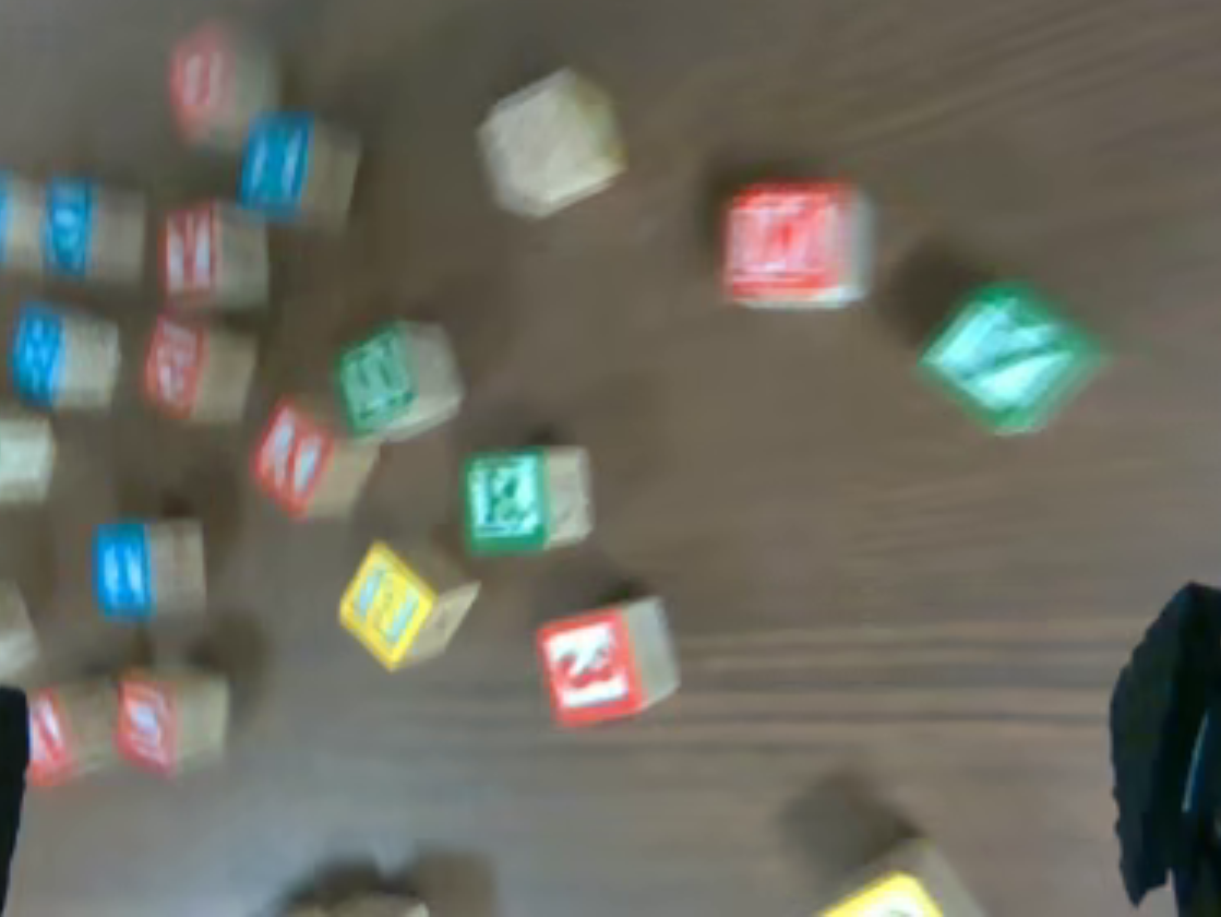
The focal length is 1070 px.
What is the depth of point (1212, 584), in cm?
27.4
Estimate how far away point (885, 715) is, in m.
0.310
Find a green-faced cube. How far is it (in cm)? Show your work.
Location: (1016, 358)
Edges: (960, 311), (1060, 401)
Size in the image = √((1060 − 960)² + (401 − 311)²) = 135 px
True size ≈ 3.3 cm
Depth = focal length × true size ÷ size in the image = 1070 × 3.3 ÷ 135 = 26.2 cm
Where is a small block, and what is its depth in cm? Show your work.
Location: (548, 132)
Edges: (526, 90), (574, 198)
Size in the image = √((574 − 526)² + (198 − 90)²) = 118 px
True size ≈ 3.9 cm
Depth = focal length × true size ÷ size in the image = 1070 × 3.9 ÷ 118 = 35.4 cm
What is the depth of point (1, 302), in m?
0.525
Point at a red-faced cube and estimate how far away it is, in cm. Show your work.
Location: (607, 653)
Edges: (548, 677), (673, 649)
Size in the image = √((673 − 548)² + (677 − 649)²) = 128 px
True size ≈ 4.1 cm
Depth = focal length × true size ÷ size in the image = 1070 × 4.1 ÷ 128 = 34.3 cm
